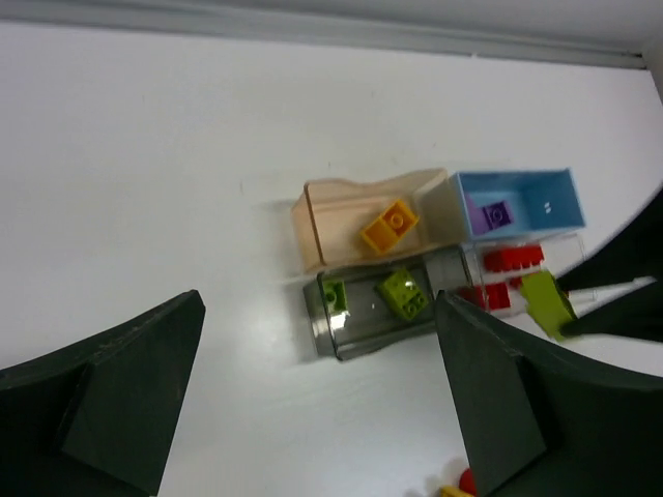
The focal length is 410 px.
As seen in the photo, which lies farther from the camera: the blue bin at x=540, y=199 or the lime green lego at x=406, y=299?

the blue bin

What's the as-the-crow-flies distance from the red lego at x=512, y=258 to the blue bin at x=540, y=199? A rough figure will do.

11 centimeters

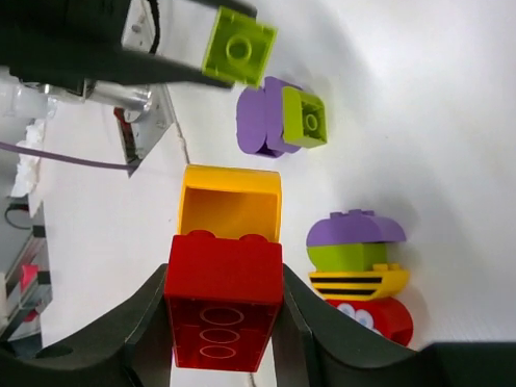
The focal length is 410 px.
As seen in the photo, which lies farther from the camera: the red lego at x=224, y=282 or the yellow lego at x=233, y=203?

the yellow lego

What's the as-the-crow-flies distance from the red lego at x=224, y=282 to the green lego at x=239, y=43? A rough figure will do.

15 centimeters

